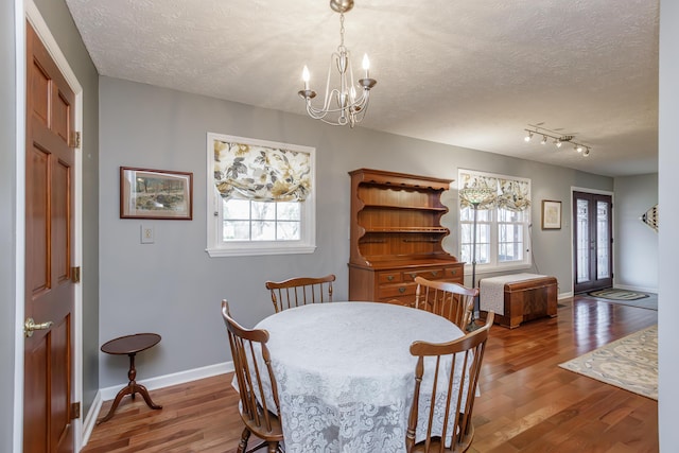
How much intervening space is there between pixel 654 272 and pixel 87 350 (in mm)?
9222

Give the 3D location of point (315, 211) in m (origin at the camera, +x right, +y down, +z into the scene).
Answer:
(-0.25, -0.15, 3.42)

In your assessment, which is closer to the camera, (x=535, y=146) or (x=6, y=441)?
(x=6, y=441)

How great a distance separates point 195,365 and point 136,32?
2508 mm

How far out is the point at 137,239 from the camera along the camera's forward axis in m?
2.61

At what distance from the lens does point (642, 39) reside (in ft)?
6.59

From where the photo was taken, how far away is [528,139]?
12.8 ft

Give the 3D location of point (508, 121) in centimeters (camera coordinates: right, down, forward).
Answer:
(181, -113, 354)

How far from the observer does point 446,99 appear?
296 cm

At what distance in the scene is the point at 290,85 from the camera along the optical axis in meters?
2.67

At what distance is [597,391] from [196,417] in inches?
120

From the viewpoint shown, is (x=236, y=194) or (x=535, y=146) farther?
(x=535, y=146)

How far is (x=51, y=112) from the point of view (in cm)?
150

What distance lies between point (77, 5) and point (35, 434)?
6.62ft

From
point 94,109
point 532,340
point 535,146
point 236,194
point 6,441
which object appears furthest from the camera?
point 535,146

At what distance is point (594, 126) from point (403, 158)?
2122 millimetres

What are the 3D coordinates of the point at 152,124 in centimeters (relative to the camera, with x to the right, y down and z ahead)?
(-151, -82, 267)

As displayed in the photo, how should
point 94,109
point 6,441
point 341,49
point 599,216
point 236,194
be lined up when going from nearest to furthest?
point 6,441 → point 341,49 → point 94,109 → point 236,194 → point 599,216

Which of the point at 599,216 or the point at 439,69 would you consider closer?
the point at 439,69

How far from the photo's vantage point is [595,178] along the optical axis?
6754 mm

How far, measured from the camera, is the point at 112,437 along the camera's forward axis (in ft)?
6.70

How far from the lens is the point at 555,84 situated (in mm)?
2643

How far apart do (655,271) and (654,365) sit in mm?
5066
